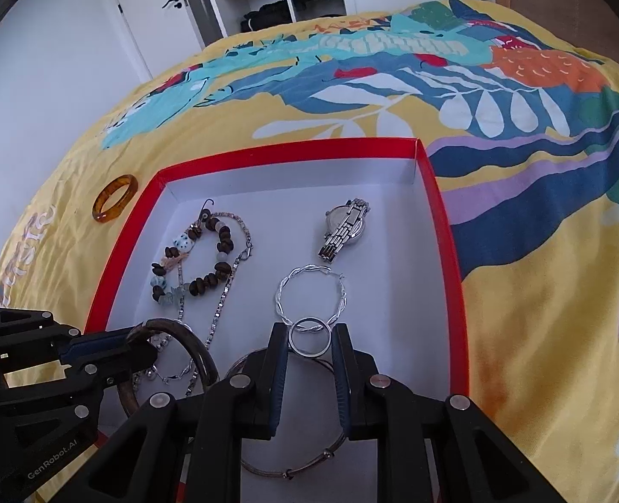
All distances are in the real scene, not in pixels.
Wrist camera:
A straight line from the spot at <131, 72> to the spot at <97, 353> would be 2629 millimeters long.
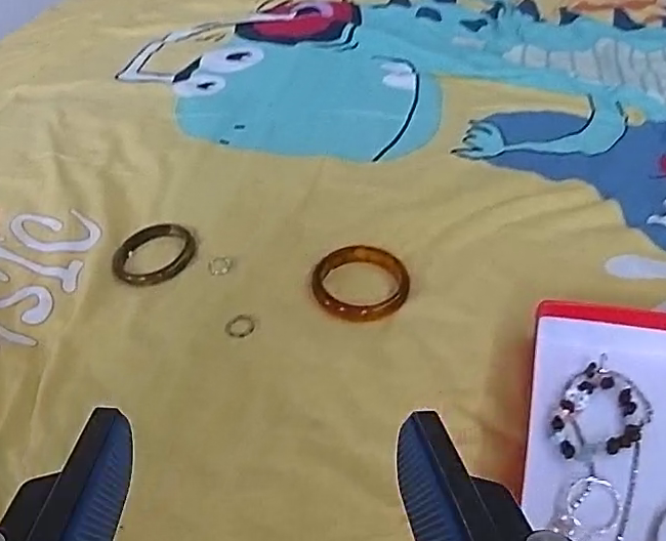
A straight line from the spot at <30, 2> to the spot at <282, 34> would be 1608 millimeters long.
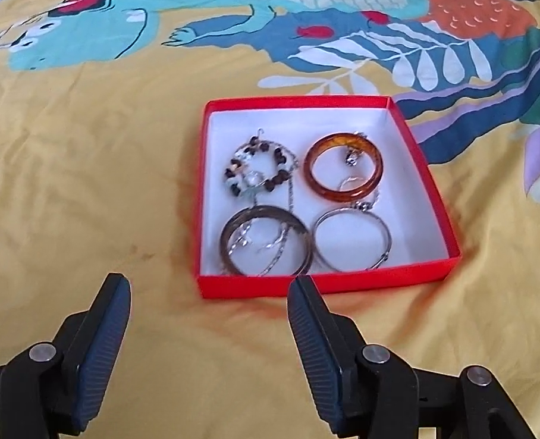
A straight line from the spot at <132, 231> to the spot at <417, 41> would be 525 millimeters long.
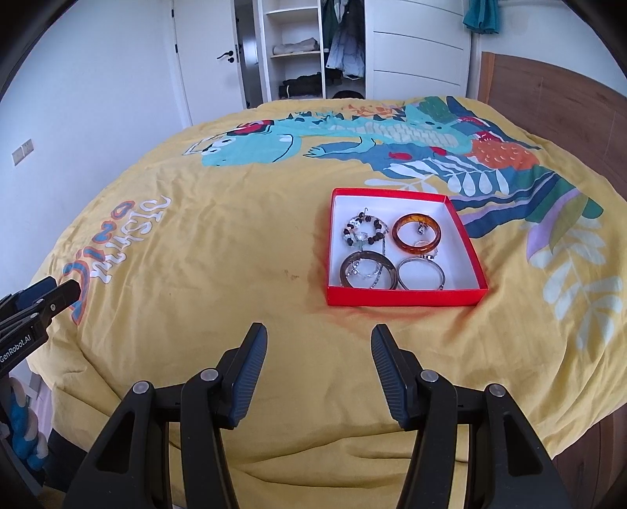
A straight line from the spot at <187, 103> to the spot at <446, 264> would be 2665 millimeters long.
